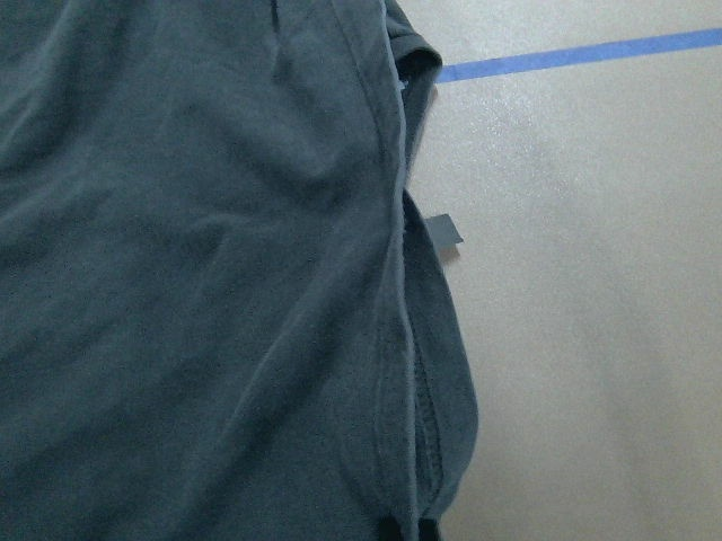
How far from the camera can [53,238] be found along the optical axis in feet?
0.815

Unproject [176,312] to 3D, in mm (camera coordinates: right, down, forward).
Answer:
(-82, 20, 231)

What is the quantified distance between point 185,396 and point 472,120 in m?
0.186

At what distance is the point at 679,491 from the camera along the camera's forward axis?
0.658ft

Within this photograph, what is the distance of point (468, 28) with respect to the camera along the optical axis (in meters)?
0.278

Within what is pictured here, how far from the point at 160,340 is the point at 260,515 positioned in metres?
0.085

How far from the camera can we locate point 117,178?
0.255 meters

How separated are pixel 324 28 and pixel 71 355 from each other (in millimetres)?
199

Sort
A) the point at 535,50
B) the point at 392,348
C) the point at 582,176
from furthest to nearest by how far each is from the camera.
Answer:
1. the point at 535,50
2. the point at 582,176
3. the point at 392,348

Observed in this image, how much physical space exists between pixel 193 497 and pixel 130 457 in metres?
0.034

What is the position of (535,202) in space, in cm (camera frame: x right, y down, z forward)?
(8.1, -3.1, 24.3)

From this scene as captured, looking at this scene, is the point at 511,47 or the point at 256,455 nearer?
the point at 256,455

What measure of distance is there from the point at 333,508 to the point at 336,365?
0.052 metres

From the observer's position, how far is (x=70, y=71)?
266 mm

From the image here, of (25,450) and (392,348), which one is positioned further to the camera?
(25,450)

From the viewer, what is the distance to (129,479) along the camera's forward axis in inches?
8.30

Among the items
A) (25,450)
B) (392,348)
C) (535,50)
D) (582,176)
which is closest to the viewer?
(392,348)

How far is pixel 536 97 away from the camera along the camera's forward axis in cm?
26.1

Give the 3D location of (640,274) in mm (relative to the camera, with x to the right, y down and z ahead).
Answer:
(122, 2, 228)

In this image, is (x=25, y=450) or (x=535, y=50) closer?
(x=25, y=450)

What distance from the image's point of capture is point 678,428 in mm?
207

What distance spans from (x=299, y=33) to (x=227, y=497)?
0.223 meters

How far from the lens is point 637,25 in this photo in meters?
0.269
